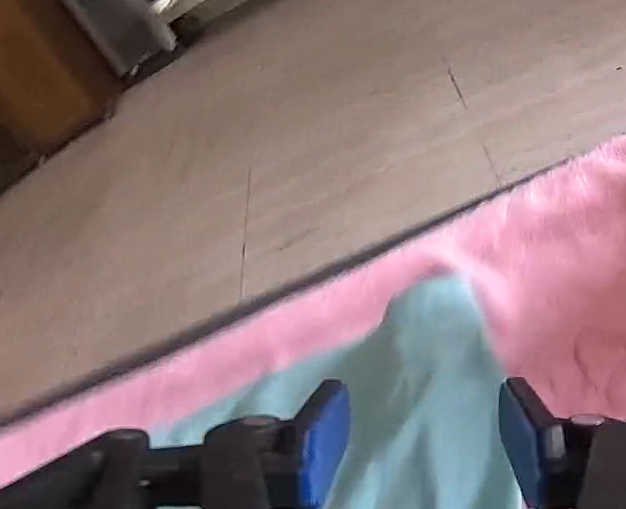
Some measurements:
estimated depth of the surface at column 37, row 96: 2.00 metres
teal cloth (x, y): column 440, row 330
